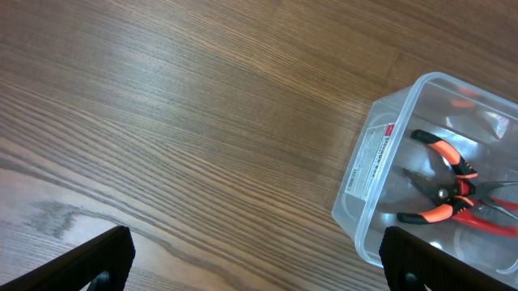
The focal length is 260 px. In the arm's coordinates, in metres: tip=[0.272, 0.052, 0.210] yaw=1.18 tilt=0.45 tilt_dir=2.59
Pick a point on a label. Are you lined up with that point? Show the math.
Label: pixel (373, 148)
Spot straight below the gripper: (243, 172)
Gap right in the picture ≈ 0.130 m
Gap up in the picture ≈ 0.032 m
Picture right, in the arm's axes = (cos(yaw), sin(yaw)) = (cos(1.18), sin(1.18)) = (0.381, 0.925)
Picture up, in the arm's axes = (-sin(yaw), cos(yaw)) = (-0.925, 0.381)
Move = gap right × picture right + gap up × picture up = 0.130 × (0.381, 0.925) + 0.032 × (-0.925, 0.381) = (0.020, 0.132) m
Goal = tip + move = (0.272, 0.052) + (0.020, 0.132) = (0.292, 0.184) m
Length of the move = √(0.020² + 0.132²) = 0.134 m
Lined up (within 0.02 m)? 0.134 ≥ 0.02, so no
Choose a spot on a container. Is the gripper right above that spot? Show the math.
Container: pixel (486, 124)
Spot straight below the gripper: (243, 172)
Gap right in the picture ≈ 0.320 m
Gap up in the picture ≈ 0.065 m
Picture right, in the arm's axes = (cos(yaw), sin(yaw)) = (cos(1.18), sin(1.18)) = (0.381, 0.925)
Picture up, in the arm's axes = (-sin(yaw), cos(yaw)) = (-0.925, 0.381)
Move = gap right × picture right + gap up × picture up = 0.320 × (0.381, 0.925) + 0.065 × (-0.925, 0.381) = (0.062, 0.321) m
Goal = tip + move = (0.272, 0.052) + (0.062, 0.321) = (0.334, 0.373) m
Length of the move = √(0.062² + 0.321²) = 0.327 m
Lined up (within 0.02 m)? 0.327 ≥ 0.02, so no
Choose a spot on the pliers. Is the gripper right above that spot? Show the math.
Pliers: pixel (456, 196)
Spot straight below the gripper: (243, 172)
Gap right in the picture ≈ 0.261 m
Gap up in the picture ≈ -0.028 m
Picture right, in the arm's axes = (cos(yaw), sin(yaw)) = (cos(1.18), sin(1.18)) = (0.381, 0.925)
Picture up, in the arm's axes = (-sin(yaw), cos(yaw)) = (-0.925, 0.381)
Move = gap right × picture right + gap up × picture up = 0.261 × (0.381, 0.925) + (-0.028) × (-0.925, 0.381) = (0.125, 0.231) m
Goal = tip + move = (0.272, 0.052) + (0.125, 0.231) = (0.397, 0.283) m
Length of the move = √(0.125² + 0.231²) = 0.263 m
Lined up (within 0.02 m)? 0.263 ≥ 0.02, so no
